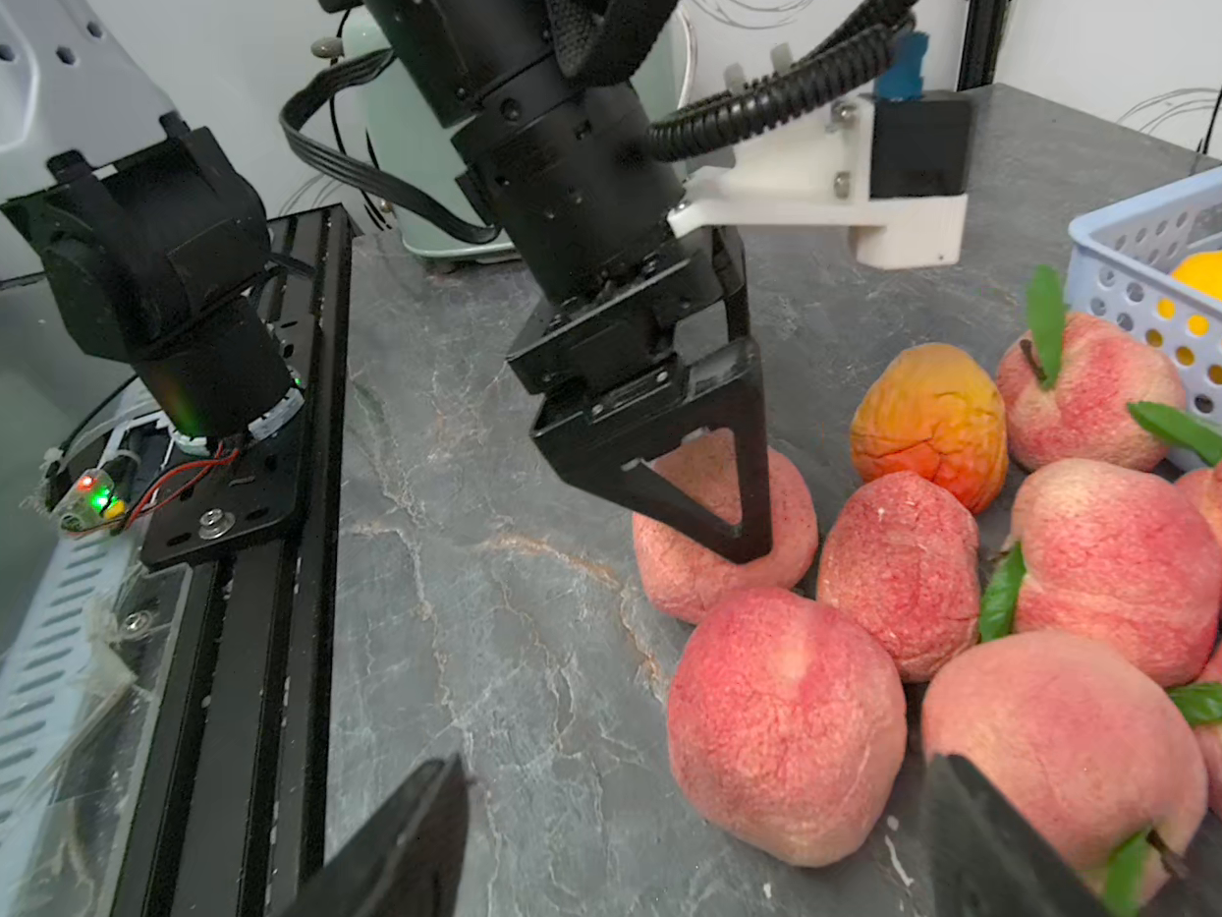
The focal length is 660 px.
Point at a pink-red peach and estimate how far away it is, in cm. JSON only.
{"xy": [783, 694], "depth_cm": 18.1}
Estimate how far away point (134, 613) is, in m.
0.30
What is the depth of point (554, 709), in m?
0.25
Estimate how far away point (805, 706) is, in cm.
18.0
